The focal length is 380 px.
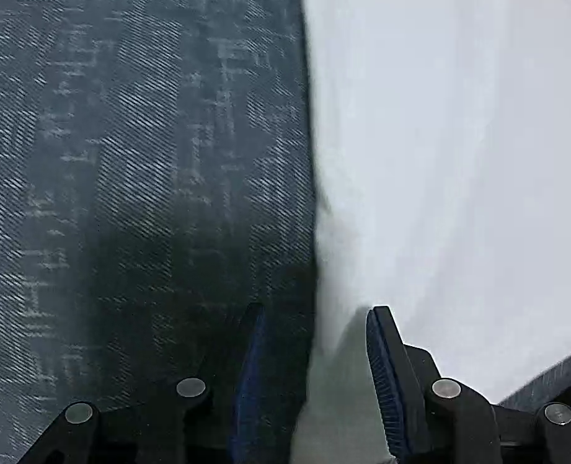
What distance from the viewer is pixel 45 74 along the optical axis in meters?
0.13

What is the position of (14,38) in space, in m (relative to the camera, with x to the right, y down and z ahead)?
(-0.124, -0.083, 0.122)

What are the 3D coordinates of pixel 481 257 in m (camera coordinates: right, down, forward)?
(0.101, 0.014, 0.179)

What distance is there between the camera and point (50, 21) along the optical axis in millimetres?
127

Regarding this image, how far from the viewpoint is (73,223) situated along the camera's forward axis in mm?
128

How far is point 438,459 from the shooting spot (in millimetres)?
64

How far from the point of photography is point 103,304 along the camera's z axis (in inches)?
5.09

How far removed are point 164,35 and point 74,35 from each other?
0.138 feet

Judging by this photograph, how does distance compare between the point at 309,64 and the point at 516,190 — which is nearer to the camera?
the point at 309,64

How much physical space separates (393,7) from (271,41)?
0.261 feet

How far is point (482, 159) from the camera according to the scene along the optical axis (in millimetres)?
185

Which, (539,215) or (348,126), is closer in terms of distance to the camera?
(348,126)

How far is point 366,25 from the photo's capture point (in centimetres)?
17.3

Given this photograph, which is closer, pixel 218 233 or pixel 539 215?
pixel 218 233

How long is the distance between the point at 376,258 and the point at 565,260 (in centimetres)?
14.8

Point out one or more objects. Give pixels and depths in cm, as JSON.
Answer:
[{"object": "bed", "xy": [36, 100], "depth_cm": 12.5}, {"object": "white shirt", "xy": [471, 100], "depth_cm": 18.9}]

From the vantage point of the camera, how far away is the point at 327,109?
16.1 cm

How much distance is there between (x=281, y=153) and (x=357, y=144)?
0.115 ft
